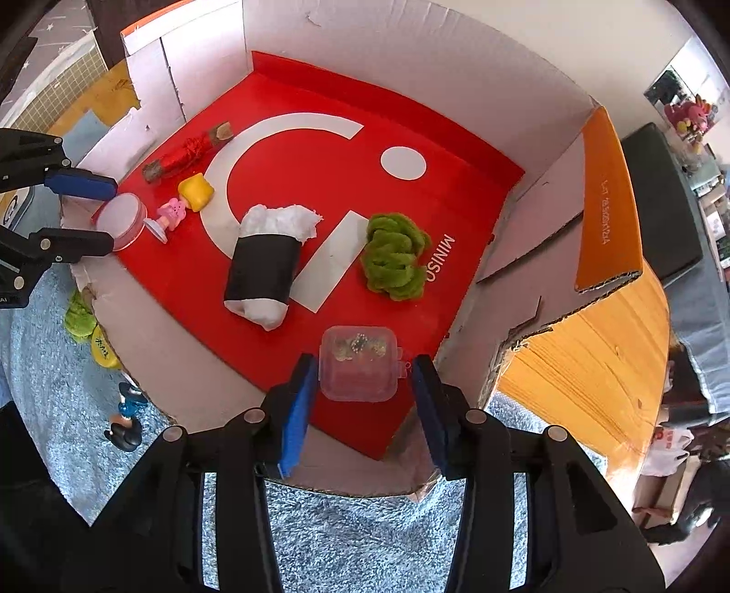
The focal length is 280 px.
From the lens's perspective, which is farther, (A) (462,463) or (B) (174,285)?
(B) (174,285)

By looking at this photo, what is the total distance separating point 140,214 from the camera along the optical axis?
129 mm

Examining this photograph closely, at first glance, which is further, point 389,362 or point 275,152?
point 275,152

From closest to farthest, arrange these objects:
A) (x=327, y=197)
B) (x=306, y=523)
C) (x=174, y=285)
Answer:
(x=306, y=523) < (x=174, y=285) < (x=327, y=197)

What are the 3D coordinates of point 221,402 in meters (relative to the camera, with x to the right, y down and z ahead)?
(-0.067, 0.053, 0.114)

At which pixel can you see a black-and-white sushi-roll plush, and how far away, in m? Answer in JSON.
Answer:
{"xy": [267, 265], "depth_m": 0.125}

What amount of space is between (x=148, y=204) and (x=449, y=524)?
26.4 cm

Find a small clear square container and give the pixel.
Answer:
(357, 370)

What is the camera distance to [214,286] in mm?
131

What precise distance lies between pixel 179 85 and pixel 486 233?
0.262 metres

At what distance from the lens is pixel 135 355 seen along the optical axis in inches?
4.42

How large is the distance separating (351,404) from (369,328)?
3.7 centimetres

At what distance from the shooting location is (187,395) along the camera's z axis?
0.366 ft

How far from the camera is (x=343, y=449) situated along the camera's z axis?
0.118m

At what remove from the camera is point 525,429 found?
0.429 feet

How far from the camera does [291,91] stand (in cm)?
18.5

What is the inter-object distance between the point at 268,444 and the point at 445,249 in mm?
133

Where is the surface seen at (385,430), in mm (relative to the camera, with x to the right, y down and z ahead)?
(11, 66, 122)

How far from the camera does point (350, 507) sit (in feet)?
0.363
